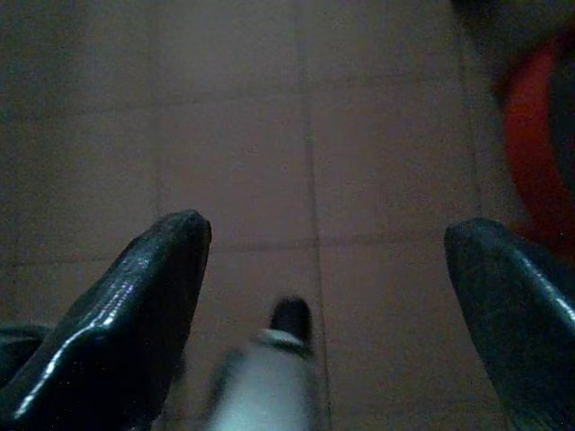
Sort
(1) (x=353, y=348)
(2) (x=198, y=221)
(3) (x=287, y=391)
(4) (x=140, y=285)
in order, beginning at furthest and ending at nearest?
(1) (x=353, y=348), (3) (x=287, y=391), (2) (x=198, y=221), (4) (x=140, y=285)

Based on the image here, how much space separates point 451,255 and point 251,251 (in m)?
0.597

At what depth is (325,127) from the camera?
2.287 feet

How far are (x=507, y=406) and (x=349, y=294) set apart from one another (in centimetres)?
60.3

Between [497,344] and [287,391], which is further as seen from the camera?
[287,391]

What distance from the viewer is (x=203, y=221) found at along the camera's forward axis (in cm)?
9.9

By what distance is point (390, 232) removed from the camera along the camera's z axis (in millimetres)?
670

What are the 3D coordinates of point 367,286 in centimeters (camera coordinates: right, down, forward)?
(14.6, 13.7, 66.2)

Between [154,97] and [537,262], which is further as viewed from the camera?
[154,97]

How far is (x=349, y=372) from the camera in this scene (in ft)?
2.114

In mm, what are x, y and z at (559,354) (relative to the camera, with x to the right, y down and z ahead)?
(45, 24, 60)

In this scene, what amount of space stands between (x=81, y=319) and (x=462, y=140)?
0.739 meters

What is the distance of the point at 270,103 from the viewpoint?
0.704m

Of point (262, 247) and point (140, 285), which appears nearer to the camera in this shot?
point (140, 285)

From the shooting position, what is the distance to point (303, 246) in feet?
2.217

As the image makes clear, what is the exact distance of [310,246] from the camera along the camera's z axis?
67.5 centimetres

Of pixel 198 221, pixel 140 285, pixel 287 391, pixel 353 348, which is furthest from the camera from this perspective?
pixel 353 348

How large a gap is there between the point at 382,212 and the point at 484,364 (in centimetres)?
61.1

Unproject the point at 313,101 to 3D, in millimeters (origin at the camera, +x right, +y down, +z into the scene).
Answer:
(49, -212, 703)

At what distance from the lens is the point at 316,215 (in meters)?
0.680

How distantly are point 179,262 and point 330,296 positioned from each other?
2.001ft

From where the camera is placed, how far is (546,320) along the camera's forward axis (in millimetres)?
62
